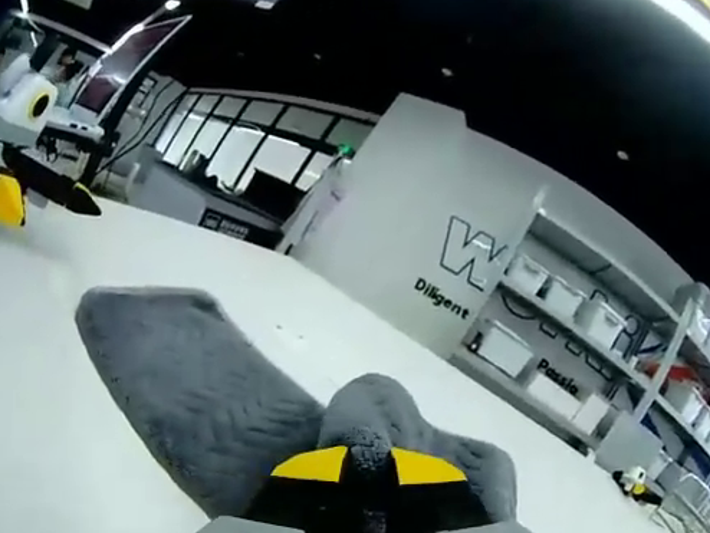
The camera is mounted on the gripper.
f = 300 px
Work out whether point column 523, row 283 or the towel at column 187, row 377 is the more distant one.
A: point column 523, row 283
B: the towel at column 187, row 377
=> A: point column 523, row 283
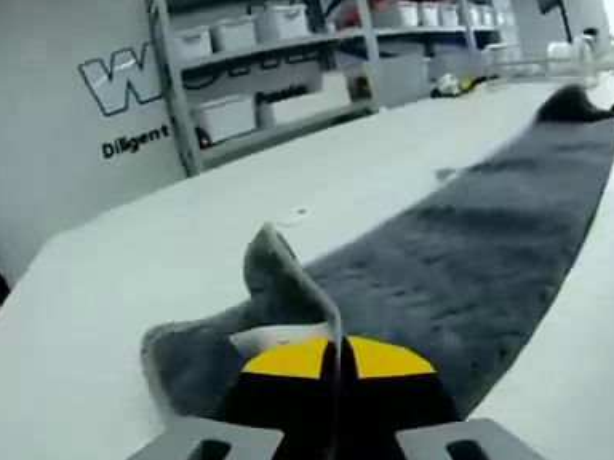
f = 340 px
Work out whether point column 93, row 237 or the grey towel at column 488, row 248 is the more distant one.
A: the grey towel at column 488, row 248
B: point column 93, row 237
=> B: point column 93, row 237
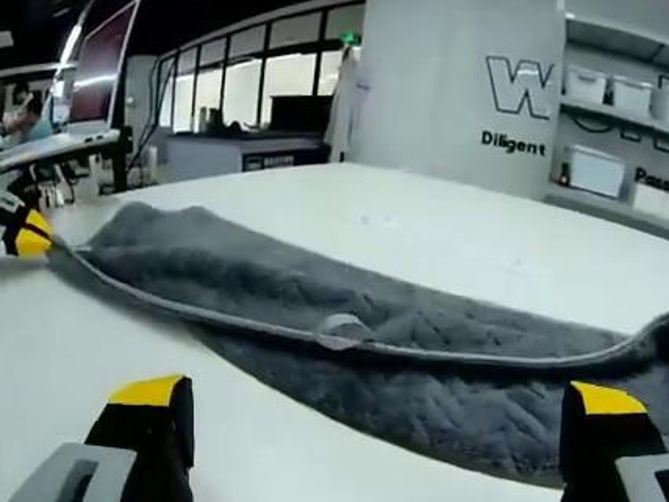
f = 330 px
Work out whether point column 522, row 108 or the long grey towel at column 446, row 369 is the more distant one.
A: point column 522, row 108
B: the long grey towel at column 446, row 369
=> A: point column 522, row 108
